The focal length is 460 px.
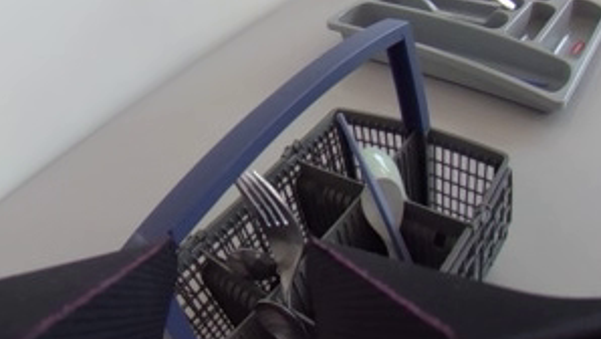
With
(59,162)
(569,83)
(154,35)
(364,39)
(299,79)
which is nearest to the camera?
(299,79)

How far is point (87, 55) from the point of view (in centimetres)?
64.8

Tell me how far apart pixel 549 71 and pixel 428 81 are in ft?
0.529

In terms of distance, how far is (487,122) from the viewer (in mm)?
487

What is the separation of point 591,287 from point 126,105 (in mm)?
707

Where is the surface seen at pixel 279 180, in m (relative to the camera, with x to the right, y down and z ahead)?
(-0.015, 0.008, 0.329)

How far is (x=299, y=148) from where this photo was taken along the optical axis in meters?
0.341

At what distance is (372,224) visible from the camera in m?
0.291

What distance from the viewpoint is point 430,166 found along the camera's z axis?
33.3 cm

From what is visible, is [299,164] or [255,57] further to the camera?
[255,57]

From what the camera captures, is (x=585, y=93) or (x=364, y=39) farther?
(x=585, y=93)

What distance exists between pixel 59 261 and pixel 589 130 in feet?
2.024

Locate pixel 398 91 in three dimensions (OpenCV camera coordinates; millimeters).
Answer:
(66, -51, 300)

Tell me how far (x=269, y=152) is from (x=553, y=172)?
321 mm

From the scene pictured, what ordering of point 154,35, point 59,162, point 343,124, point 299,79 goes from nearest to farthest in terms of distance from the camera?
point 299,79
point 343,124
point 59,162
point 154,35

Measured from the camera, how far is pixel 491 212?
0.269 meters

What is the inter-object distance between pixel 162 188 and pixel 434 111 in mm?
338

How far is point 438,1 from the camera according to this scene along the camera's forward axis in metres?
0.707

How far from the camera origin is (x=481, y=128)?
48.1 centimetres

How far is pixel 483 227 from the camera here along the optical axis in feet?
0.832

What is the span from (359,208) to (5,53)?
565mm

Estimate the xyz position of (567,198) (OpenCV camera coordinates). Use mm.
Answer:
(254, 32, 380)

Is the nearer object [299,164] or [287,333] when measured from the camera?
[287,333]
